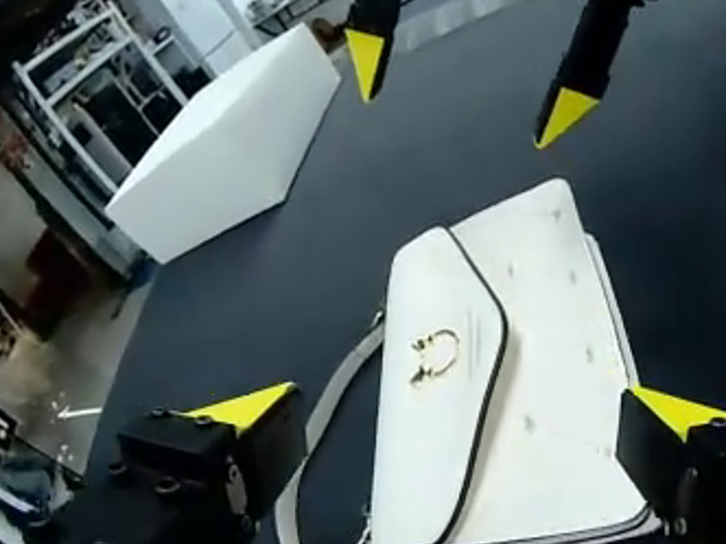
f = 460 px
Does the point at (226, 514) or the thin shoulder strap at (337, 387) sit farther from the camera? The thin shoulder strap at (337, 387)
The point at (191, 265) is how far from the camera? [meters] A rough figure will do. 0.68 m
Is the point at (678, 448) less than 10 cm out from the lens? Yes
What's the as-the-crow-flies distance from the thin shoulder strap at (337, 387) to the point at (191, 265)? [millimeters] 433 mm
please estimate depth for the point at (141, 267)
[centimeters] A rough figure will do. 351 cm
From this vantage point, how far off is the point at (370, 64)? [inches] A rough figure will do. 9 in
